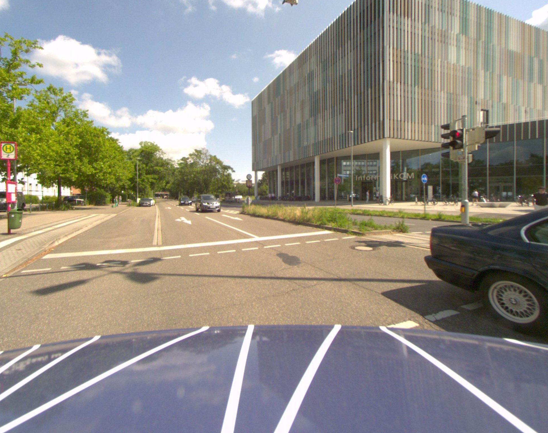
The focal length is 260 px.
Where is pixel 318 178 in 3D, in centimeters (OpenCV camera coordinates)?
(755, -671, 4506)

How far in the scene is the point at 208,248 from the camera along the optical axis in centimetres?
811

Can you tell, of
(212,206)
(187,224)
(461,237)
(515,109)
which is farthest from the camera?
(515,109)

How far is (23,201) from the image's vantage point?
24.1 m

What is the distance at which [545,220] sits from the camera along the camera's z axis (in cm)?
282

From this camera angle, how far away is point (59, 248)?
7.85 meters

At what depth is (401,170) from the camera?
41.4 metres

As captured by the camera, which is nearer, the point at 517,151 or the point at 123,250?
the point at 123,250

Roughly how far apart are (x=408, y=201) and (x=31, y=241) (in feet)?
145

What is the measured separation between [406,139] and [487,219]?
33.6 meters

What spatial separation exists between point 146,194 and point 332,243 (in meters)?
50.1

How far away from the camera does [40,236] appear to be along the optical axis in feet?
29.1

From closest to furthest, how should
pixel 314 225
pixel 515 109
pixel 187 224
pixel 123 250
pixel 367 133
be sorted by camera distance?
pixel 123 250, pixel 314 225, pixel 187 224, pixel 367 133, pixel 515 109

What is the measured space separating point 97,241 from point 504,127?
1835 inches

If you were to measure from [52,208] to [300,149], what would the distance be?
1508 inches

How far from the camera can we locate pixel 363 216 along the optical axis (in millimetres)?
20461

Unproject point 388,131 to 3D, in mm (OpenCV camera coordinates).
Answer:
(13396, -10221, 31175)

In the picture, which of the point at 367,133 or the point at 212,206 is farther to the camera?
the point at 367,133

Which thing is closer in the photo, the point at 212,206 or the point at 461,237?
the point at 461,237

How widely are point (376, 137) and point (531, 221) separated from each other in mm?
32968

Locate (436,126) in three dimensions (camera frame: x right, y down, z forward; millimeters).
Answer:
(20708, -11651, 34331)

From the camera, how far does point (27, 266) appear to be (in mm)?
5925

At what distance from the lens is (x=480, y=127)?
126 ft
